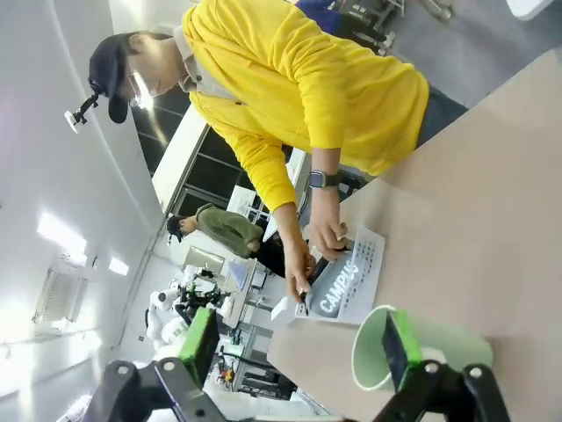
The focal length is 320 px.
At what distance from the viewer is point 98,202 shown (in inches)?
156.12

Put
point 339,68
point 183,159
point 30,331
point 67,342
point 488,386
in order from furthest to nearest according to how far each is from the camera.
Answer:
point 183,159 > point 67,342 > point 30,331 > point 339,68 > point 488,386

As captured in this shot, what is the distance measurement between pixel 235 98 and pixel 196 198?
486.5 centimetres

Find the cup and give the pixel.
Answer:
(430,345)

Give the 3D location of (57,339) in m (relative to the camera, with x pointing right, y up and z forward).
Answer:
(-3.023, -1.641, 3.493)

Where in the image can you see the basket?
(369,256)

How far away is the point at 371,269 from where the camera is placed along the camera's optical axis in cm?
61.8

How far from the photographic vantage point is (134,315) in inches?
222.97

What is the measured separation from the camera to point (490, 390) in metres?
0.074

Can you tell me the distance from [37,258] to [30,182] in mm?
906

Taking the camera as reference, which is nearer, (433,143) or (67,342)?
(433,143)

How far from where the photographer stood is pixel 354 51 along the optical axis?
0.686m

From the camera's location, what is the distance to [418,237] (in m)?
0.597

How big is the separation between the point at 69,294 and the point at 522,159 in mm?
4763

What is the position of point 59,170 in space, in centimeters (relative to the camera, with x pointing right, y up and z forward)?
(-233.5, 55.2, 287.9)

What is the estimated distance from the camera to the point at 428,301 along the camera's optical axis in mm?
500

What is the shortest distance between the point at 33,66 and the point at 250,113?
248.1 centimetres

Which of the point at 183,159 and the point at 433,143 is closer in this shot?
the point at 433,143

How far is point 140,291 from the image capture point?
5.696 metres
